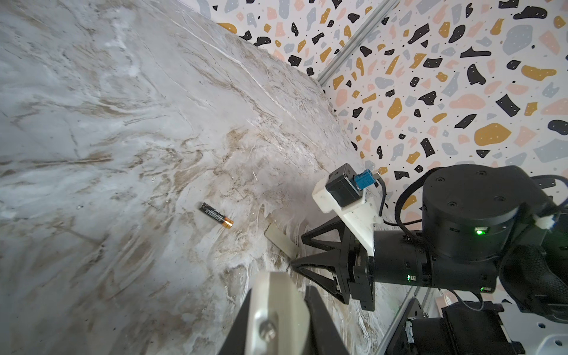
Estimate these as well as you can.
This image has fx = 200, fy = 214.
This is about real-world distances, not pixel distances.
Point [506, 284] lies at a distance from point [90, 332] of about 351 millimetres.
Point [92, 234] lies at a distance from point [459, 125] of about 807 millimetres.
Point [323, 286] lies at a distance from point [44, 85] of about 368 millimetres.
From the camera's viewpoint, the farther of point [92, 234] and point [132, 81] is point [132, 81].
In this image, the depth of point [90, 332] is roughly 145 millimetres.
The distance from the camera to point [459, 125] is 569 millimetres.
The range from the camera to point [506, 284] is 183 millimetres.
